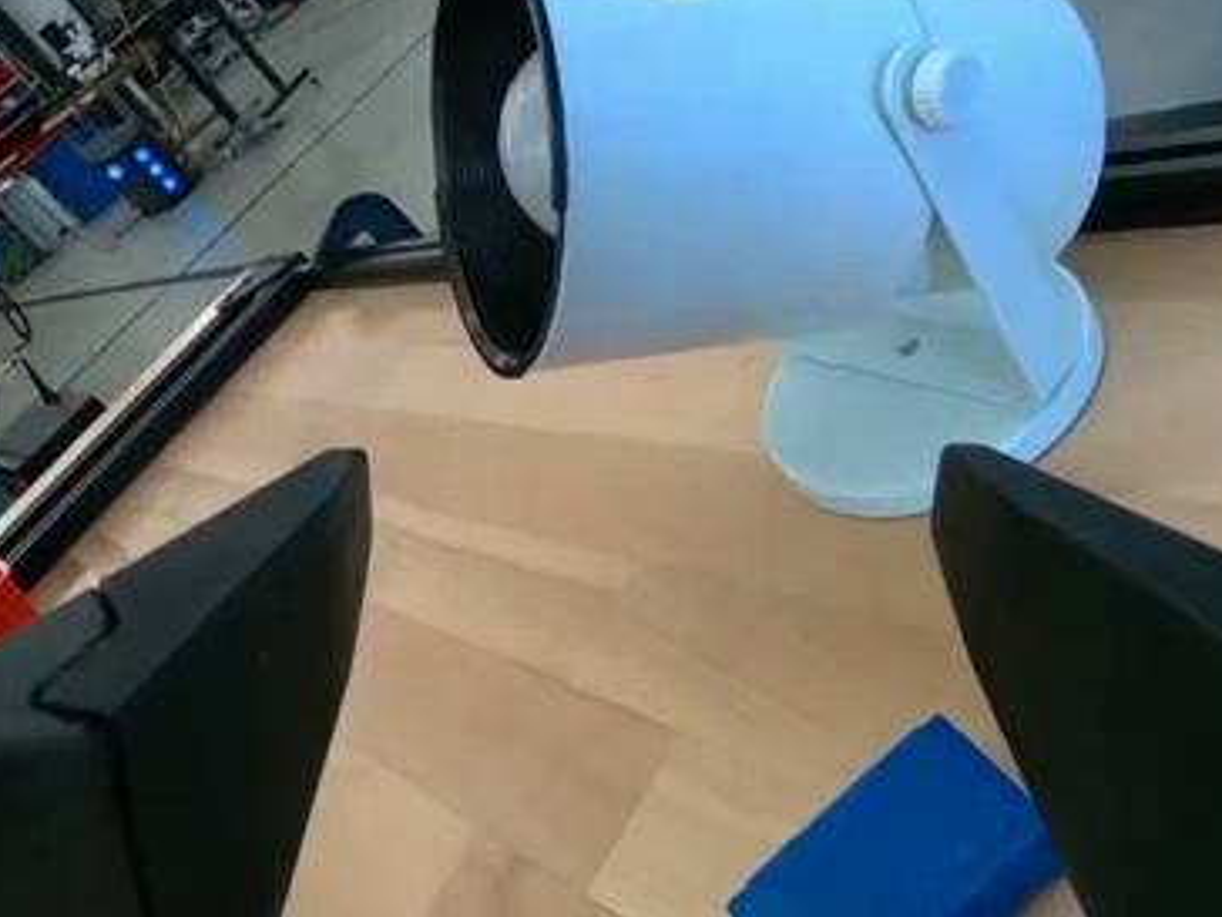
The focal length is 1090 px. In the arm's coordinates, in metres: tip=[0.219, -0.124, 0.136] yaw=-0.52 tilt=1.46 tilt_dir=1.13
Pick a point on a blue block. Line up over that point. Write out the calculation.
Blue block: pixel (904, 831)
Going straight down, the gripper lands: below the image
Offset right in the image ~ -0.027 m
Offset up in the image ~ 0.055 m
Image right, in the arm's axes = (cos(yaw), sin(yaw)) = (cos(-0.52), sin(-0.52)) = (0.868, -0.497)
Image up, in the arm's axes = (-sin(yaw), cos(yaw)) = (0.497, 0.868)
Move = offset right * image right + offset up * image up = -0.027 * (0.868, -0.497) + 0.055 * (0.497, 0.868) = (0.004, 0.061) m
New position = tip + move = (0.219, -0.124) + (0.004, 0.061) = (0.223, -0.063) m
Length of the move = sqrt(0.004**2 + 0.061**2) = 0.061 m
Lined up before the move (within 0.02 m)? 0.061 >= 0.02, so no
